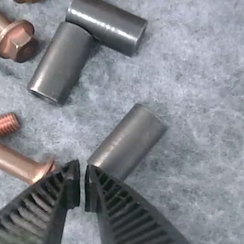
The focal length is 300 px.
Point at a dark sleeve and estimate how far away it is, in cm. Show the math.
Position in the image: (127, 141)
Edge pixels: (112, 131), (143, 157)
Size in the image = √((143 − 112)² + (157 − 131)²) = 40 px
Physical size ≈ 1.8 cm
Distance from the camera = focal length × physical size ÷ size in the image = 300 × 1.8 ÷ 40 = 13.5 cm
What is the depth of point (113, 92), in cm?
14.6
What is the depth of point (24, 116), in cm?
14.9
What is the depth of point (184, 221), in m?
0.14
